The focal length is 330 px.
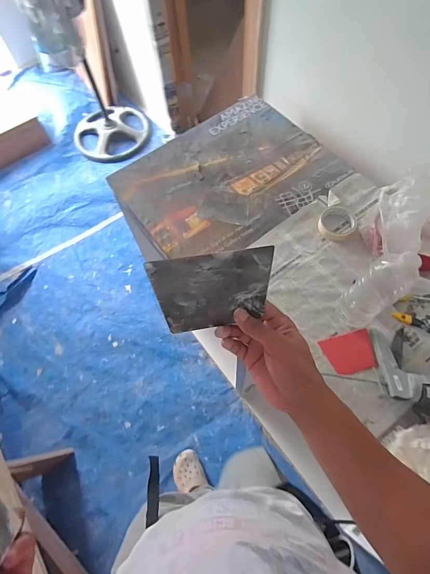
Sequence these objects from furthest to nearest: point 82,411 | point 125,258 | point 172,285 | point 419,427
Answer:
point 125,258 > point 82,411 > point 419,427 > point 172,285

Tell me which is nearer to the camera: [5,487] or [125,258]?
[5,487]

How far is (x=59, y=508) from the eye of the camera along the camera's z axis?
4.075 feet

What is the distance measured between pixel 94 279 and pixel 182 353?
0.606 meters

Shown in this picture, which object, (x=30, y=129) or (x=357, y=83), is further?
(x=30, y=129)

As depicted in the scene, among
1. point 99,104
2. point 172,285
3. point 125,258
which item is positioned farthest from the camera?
point 99,104

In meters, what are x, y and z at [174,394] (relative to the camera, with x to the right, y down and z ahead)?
(-0.180, 0.476, 1.436)

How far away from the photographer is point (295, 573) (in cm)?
32.2

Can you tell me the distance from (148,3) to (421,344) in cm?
181.2

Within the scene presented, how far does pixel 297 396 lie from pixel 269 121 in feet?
2.979

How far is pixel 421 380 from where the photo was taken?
24.48 inches

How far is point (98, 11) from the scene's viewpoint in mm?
1829

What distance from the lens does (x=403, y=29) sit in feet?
2.673

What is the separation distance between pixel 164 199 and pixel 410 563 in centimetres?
83.6

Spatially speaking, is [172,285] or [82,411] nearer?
[172,285]

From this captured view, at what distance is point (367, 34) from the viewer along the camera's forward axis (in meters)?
0.880

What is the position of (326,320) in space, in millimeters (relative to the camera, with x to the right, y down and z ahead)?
(250, 75, 731)

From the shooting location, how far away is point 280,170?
3.057 feet

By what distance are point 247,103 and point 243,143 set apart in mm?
187

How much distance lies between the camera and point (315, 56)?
99.9cm

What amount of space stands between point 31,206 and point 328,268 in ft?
5.877

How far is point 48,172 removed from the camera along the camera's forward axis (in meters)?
2.003

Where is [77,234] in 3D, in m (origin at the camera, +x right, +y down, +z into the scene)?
(-0.784, -0.301, 1.857)
